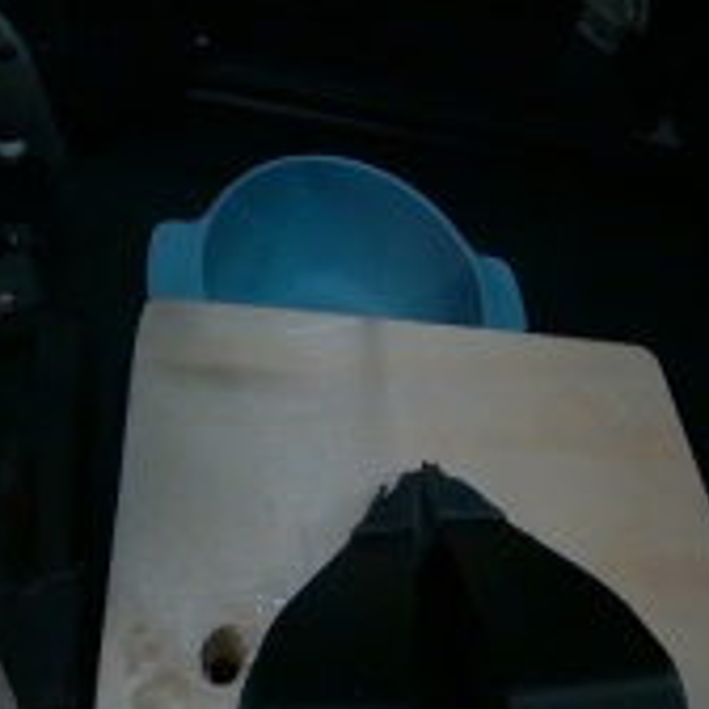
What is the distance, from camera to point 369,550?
10.2cm

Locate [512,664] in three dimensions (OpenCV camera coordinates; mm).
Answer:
(19, 27, 75)

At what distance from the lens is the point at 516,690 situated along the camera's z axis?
0.072 m

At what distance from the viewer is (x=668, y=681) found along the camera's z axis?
0.230ft

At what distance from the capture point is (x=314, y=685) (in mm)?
74

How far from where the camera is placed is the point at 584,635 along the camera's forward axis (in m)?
0.078

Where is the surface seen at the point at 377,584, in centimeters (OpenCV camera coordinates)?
(0.3, 2.5, 9.3)

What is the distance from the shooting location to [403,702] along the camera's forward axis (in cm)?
7.1

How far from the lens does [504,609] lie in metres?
0.085

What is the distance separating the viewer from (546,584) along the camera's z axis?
9.0cm

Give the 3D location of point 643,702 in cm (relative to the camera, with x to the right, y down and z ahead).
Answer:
(3.2, 2.9, 6.9)

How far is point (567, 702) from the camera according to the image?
7.0 centimetres
